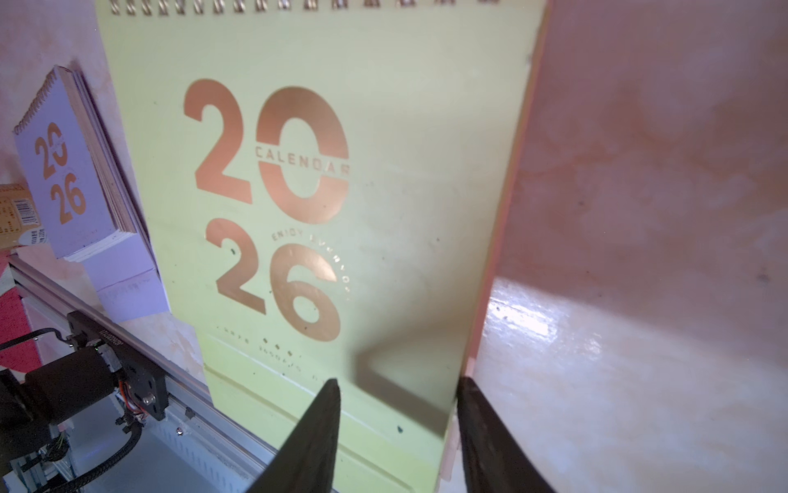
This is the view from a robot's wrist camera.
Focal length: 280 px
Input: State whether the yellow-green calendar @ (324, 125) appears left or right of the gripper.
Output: left
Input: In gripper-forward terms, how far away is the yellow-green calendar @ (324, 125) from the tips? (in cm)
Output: 1.7
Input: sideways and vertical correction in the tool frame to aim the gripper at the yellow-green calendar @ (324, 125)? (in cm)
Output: left by 2.0; up by 8.0
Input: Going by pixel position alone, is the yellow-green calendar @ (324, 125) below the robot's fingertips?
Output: no
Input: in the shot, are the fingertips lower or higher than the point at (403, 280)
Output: lower
